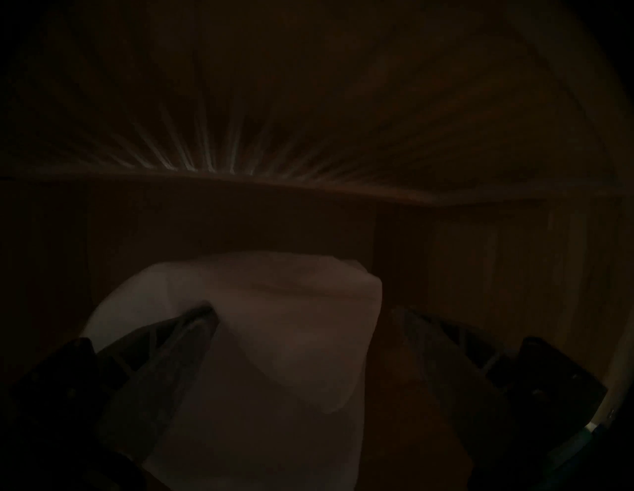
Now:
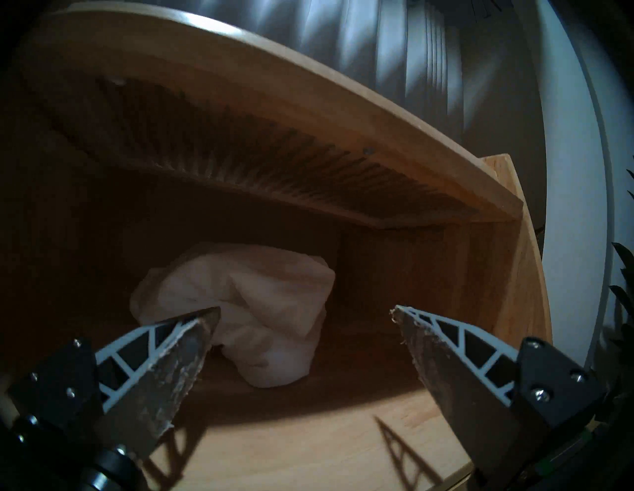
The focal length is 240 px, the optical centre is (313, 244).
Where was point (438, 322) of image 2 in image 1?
on the gripper
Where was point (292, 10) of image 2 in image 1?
out of view
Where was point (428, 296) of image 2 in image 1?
[522, 308]
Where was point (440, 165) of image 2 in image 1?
moved
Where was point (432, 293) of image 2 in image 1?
[529, 303]
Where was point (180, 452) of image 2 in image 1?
on the gripper
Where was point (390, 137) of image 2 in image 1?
moved
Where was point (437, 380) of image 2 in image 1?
on the gripper
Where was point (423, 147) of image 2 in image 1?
moved
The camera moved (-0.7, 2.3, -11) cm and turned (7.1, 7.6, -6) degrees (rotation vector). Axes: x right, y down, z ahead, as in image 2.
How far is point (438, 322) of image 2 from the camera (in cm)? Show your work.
Match in image 1: it moves with the camera, so can't triangulate
Depth ≈ 8.5 cm
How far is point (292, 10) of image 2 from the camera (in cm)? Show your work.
Match in image 1: out of view, so can't triangulate
Depth ≈ 100.5 cm
